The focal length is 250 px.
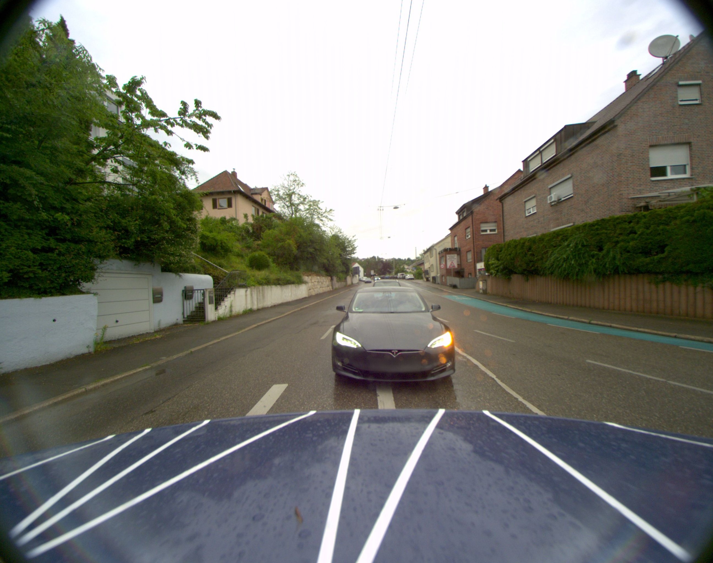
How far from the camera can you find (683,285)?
8.88 m

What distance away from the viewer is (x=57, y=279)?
555 cm

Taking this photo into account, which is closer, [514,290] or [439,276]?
[514,290]

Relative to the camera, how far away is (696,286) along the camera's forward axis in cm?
865

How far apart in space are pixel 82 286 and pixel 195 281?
448 cm

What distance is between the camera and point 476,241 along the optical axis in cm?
2803

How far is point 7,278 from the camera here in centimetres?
487

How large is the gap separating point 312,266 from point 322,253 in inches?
293

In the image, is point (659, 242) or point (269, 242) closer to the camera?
point (659, 242)

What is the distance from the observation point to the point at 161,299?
9.79 metres

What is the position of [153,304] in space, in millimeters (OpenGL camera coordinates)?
(-7667, -743, -9387)

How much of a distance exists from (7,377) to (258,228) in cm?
2215

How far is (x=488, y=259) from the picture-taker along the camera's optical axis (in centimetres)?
1879

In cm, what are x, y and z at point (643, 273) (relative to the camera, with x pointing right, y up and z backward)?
(1100, 41, -963)

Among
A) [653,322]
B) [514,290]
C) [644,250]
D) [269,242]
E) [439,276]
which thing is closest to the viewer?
[653,322]

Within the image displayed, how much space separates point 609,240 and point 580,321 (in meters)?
3.79

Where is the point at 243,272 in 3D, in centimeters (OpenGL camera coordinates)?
(-682, 71, -1495)

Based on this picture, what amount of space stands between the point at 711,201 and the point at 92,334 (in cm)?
1862

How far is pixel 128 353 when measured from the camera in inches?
267

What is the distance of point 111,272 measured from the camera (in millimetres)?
8034

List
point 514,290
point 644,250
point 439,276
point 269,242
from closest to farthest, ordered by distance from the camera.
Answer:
point 644,250 < point 514,290 < point 269,242 < point 439,276

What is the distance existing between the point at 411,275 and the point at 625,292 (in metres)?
59.8

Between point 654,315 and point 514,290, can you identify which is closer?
point 654,315
